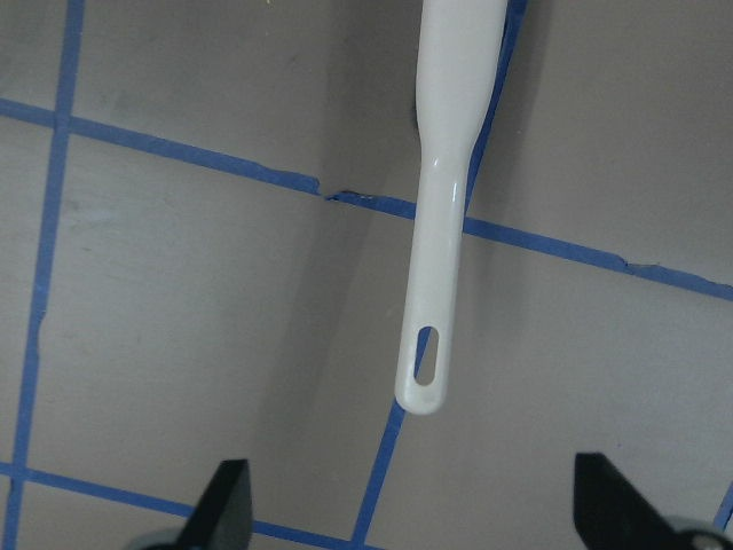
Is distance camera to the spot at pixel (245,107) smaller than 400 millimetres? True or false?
true
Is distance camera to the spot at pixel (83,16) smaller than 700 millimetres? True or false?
true
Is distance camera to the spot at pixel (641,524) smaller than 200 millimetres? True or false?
true
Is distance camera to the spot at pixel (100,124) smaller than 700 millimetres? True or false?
true
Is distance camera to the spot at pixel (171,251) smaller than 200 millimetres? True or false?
false
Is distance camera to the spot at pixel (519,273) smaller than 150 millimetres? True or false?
false
